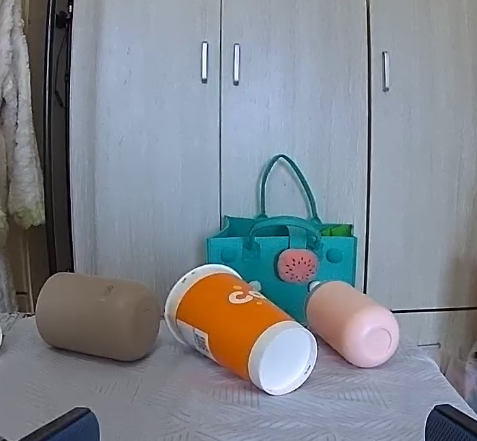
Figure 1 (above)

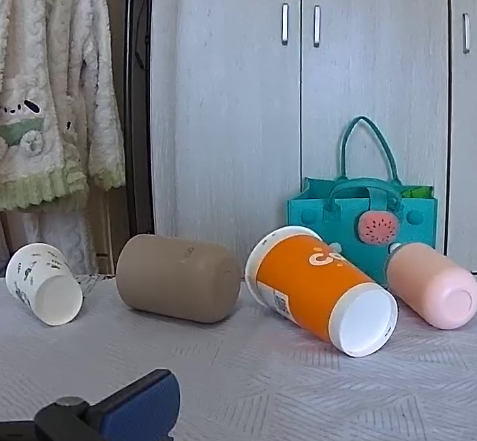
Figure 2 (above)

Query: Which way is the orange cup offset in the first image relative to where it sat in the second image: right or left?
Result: Left
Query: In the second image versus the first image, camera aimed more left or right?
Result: Left
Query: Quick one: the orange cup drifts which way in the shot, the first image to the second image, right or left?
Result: Right
